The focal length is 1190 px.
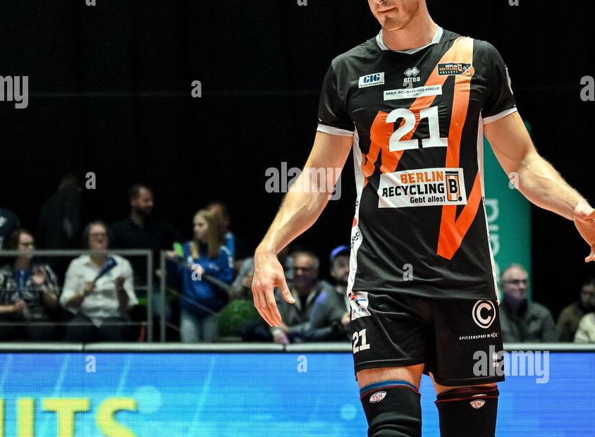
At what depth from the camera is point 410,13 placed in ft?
11.5

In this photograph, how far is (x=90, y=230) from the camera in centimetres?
737

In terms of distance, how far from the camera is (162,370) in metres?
6.40

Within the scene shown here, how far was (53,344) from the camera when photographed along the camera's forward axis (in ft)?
21.2

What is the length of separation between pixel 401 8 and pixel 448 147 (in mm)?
431

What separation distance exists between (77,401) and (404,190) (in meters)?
3.46

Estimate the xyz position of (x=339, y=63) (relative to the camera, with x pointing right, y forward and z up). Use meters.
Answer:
(0.13, 3.62, 0.47)

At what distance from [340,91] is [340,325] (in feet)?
10.7

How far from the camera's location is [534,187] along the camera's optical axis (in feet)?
11.4

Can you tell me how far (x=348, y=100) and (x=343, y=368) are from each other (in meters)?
2.95

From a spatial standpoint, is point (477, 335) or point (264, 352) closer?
point (477, 335)

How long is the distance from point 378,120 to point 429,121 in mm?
147

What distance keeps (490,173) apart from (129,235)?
233 centimetres

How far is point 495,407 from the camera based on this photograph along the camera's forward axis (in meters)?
3.48

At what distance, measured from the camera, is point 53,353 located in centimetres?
642

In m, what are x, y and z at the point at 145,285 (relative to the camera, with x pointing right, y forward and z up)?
(-0.93, 7.32, -0.41)

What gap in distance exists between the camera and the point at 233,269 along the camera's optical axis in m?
7.35

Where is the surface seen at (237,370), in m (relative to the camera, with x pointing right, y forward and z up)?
(-0.32, 6.36, -0.81)

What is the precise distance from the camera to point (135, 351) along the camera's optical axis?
6417 millimetres

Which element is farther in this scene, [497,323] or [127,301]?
[127,301]

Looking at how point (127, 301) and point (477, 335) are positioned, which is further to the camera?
point (127, 301)
